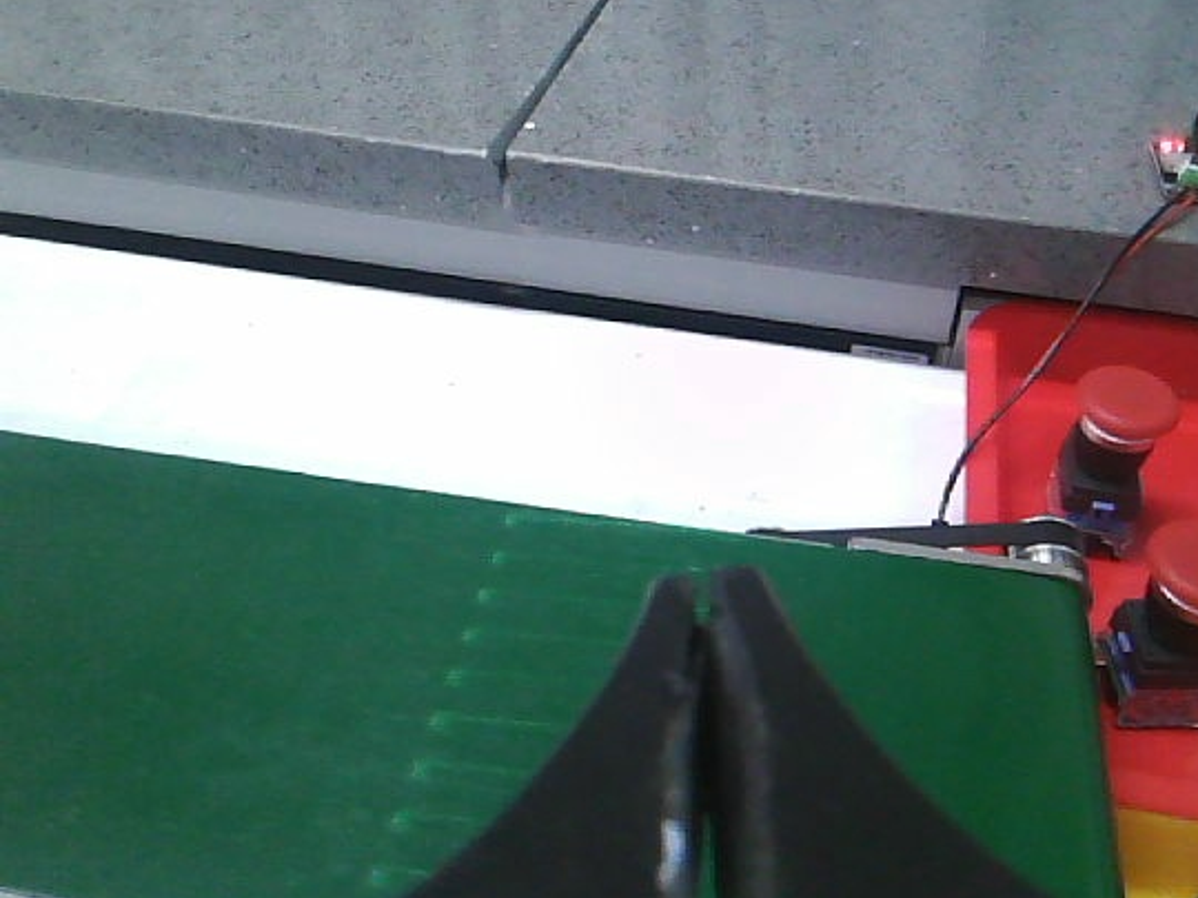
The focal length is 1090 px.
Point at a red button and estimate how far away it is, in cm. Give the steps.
Pixel: (1125, 402)
Endpoints: (1081, 403), (1179, 403)
Size in pixels = 1179 - 1081 = 98 px
Real size ~ 3.5 cm
Distance = focal length * real size / size in pixels = 1090 * 3.5 / 98 = 38.9 cm
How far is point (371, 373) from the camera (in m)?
0.529
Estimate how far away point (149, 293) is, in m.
0.575
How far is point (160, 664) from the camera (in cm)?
32.4
